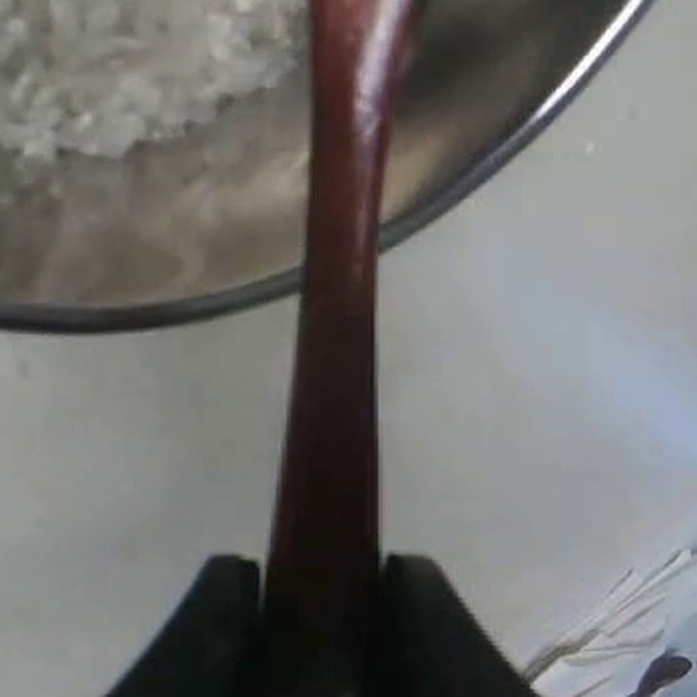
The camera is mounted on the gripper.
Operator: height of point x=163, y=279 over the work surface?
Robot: 6.0 cm
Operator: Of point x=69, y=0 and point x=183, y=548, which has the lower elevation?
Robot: point x=183, y=548
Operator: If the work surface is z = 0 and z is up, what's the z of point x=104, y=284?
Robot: 6.0 cm
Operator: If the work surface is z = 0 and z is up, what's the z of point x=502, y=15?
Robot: 5.1 cm
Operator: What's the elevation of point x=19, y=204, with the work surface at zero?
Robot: 4.6 cm
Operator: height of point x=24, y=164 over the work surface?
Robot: 4.1 cm
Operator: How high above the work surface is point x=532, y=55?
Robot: 5.9 cm
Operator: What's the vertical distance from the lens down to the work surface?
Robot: 14.9 cm
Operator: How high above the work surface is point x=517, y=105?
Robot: 6.2 cm
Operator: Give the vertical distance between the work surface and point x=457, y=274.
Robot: 0.0 cm
